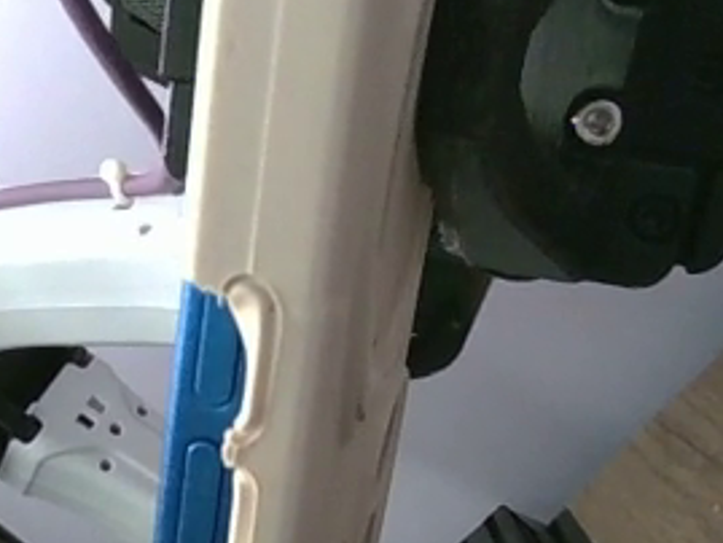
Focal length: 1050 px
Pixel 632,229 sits 180 millimeters from the camera.
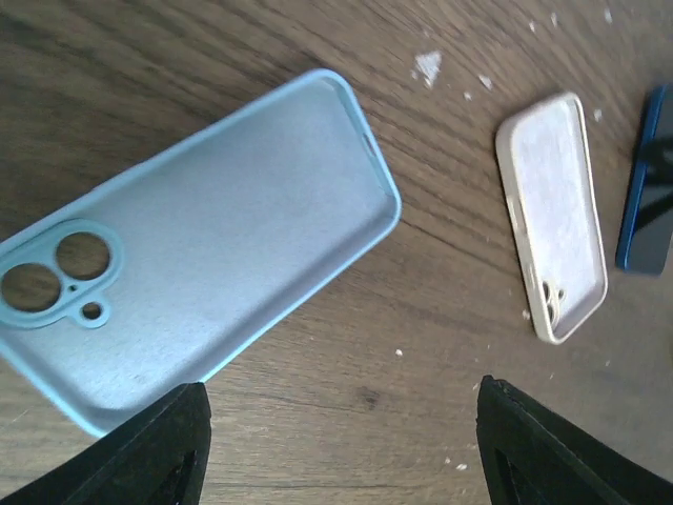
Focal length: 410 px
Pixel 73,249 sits 136 millimeters from the camera.
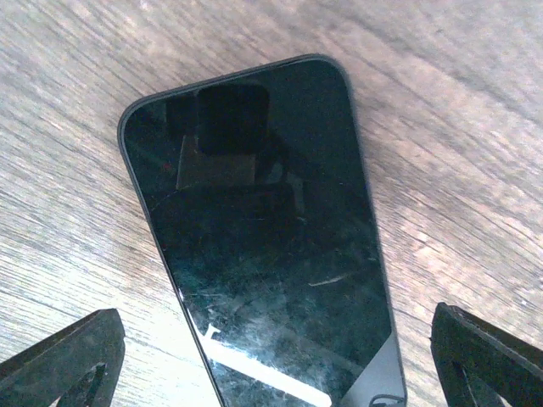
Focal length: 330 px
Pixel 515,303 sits 144 millimeters from the camera.
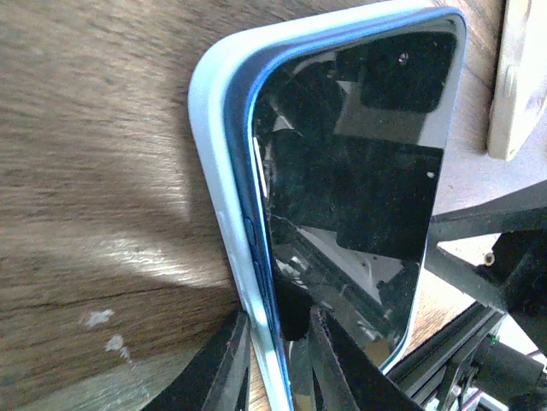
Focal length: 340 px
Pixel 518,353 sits 386 millimeters from the camera.
